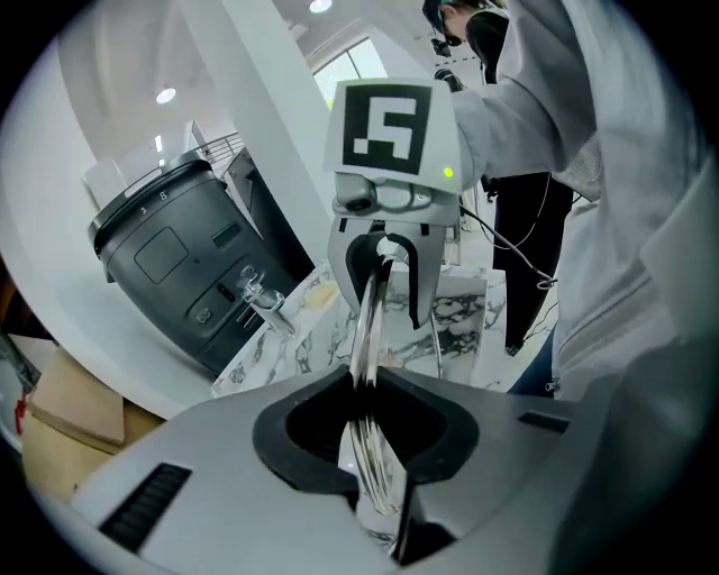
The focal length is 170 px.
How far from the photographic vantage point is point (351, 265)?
0.16 metres

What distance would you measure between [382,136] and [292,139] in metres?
0.47

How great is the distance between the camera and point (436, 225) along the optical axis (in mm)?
123

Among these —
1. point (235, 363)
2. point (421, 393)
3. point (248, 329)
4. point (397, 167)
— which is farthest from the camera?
point (248, 329)

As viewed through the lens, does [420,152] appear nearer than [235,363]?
Yes

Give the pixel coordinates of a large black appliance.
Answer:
(169, 247)

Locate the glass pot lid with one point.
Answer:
(365,326)

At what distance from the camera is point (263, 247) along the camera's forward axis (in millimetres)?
668

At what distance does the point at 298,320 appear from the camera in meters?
0.41

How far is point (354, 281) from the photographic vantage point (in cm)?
16.7

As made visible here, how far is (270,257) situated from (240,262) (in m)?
0.13

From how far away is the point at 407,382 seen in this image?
3.24 inches

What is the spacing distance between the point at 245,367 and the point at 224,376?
0.05 meters

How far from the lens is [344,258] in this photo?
162 mm

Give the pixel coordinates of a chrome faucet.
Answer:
(264,303)

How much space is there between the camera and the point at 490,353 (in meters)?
0.18

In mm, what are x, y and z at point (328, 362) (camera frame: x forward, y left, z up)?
(435, 83, -208)

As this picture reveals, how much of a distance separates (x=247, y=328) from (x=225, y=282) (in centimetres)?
21.1

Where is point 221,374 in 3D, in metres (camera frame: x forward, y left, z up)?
(0.302, 0.316, -0.205)

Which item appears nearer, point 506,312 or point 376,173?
point 376,173
